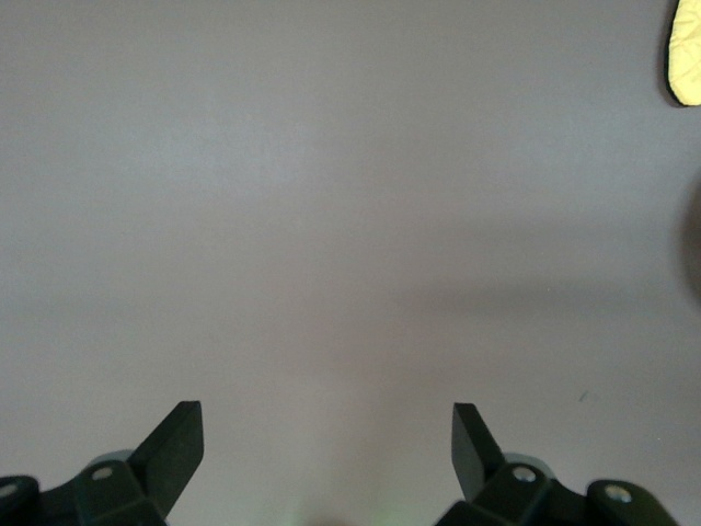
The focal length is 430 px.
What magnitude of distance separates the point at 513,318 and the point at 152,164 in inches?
22.09

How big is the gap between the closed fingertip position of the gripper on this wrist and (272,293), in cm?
47.3

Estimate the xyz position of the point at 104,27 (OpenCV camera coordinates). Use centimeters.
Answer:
(-33.2, -31.9, 56.0)

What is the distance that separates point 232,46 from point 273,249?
27.6cm

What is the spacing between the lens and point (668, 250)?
1.951 feet

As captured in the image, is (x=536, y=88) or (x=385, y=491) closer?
(x=536, y=88)

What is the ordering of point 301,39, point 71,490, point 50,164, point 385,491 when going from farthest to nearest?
point 385,491, point 50,164, point 301,39, point 71,490

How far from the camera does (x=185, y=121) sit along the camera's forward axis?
58.0 cm

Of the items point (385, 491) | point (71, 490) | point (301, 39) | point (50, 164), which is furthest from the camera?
point (385, 491)

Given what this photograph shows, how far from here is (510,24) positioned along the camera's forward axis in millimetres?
543

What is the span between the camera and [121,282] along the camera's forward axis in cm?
62.9

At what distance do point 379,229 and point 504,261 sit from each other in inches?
7.24

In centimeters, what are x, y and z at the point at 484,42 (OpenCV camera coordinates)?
(17.0, -29.3, 54.8)

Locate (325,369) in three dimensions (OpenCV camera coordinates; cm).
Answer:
(-4.3, 15.5, 64.6)

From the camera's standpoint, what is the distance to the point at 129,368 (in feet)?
2.152

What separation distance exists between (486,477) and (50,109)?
71.0cm

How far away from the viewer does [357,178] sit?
587 mm

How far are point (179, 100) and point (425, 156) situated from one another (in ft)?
1.131

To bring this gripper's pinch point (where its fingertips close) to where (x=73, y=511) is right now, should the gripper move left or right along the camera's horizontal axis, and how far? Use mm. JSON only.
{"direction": "left", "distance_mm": 55}

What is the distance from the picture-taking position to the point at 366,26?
54.9 centimetres

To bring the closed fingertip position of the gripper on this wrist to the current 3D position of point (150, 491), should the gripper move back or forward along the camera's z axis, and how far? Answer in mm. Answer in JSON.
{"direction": "back", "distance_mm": 47}

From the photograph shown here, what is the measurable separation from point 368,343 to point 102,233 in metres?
0.422

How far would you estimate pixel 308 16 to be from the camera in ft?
1.802

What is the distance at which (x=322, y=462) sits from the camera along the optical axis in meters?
0.677

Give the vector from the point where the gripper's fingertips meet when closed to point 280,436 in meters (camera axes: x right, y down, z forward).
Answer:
(-0.105, 0.205, 0.506)

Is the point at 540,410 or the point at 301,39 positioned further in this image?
the point at 540,410

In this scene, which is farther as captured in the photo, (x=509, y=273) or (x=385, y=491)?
(x=385, y=491)
